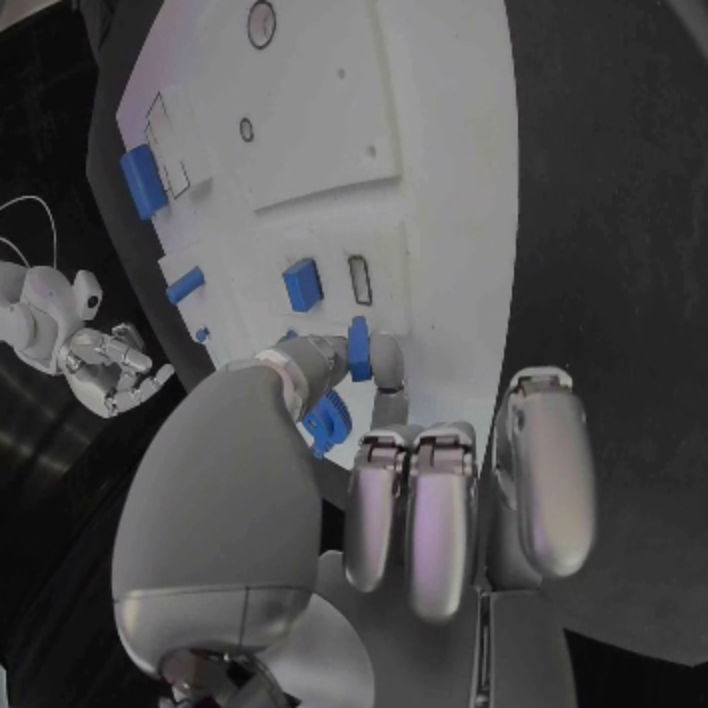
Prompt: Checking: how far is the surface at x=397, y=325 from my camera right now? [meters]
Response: approximately 0.151 meters

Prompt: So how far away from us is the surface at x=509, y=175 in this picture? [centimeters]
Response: approximately 9.1 centimeters

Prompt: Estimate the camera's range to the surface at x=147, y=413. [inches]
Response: approximately 41.8 inches

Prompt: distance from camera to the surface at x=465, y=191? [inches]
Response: approximately 4.1 inches

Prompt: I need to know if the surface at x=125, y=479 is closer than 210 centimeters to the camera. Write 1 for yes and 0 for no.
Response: 1

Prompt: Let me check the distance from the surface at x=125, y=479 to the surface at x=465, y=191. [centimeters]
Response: approximately 147.3 centimeters

